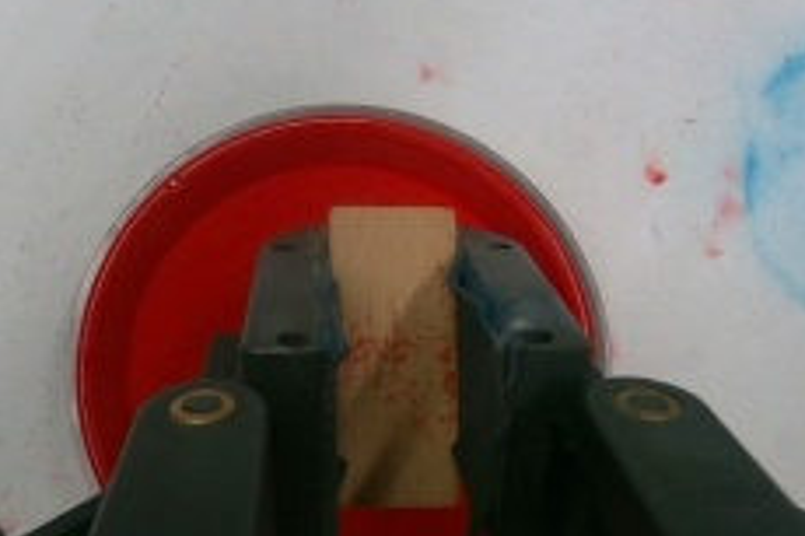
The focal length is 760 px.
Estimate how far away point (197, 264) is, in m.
0.11
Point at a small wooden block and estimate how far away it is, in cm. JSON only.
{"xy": [390, 239], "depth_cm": 10.0}
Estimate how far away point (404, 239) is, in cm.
10.0
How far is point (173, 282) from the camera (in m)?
0.11
